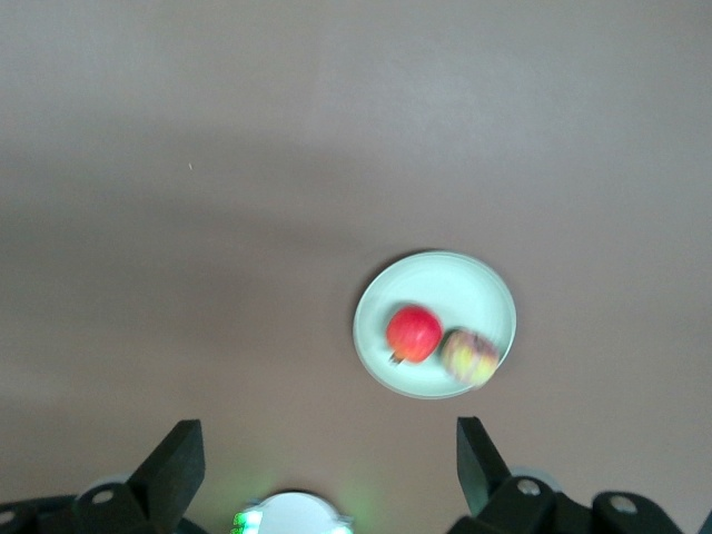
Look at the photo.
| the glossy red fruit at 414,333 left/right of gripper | right |
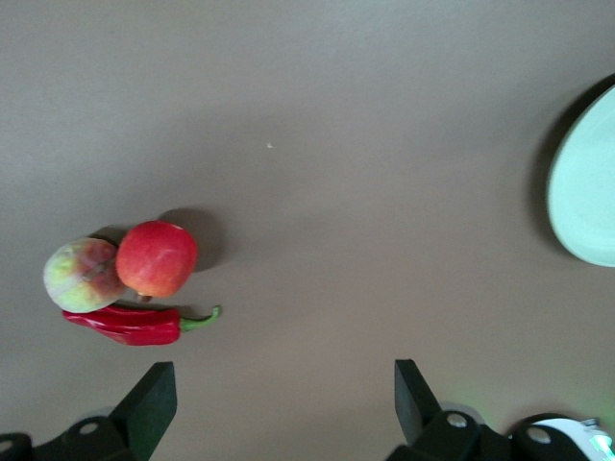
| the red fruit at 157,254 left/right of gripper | left |
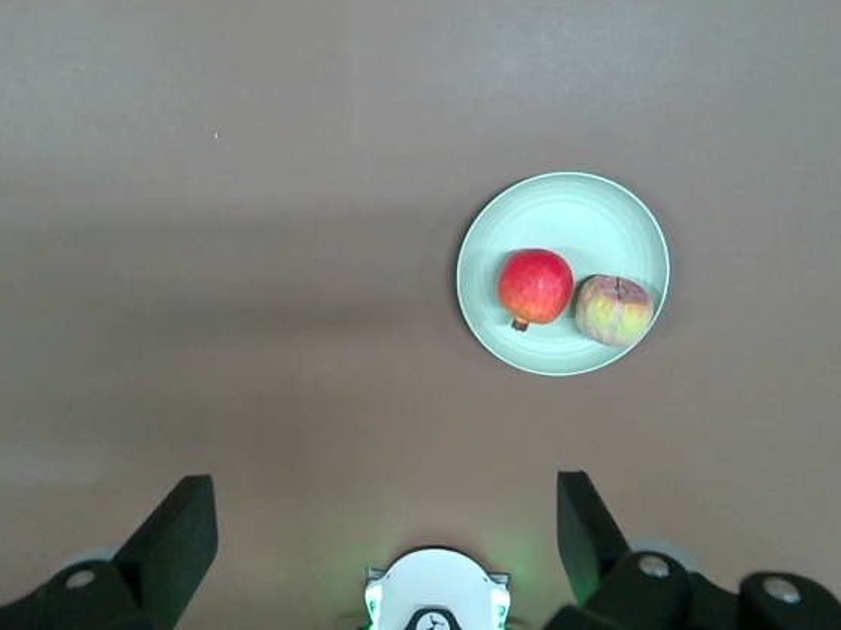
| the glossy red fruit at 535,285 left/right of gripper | right |
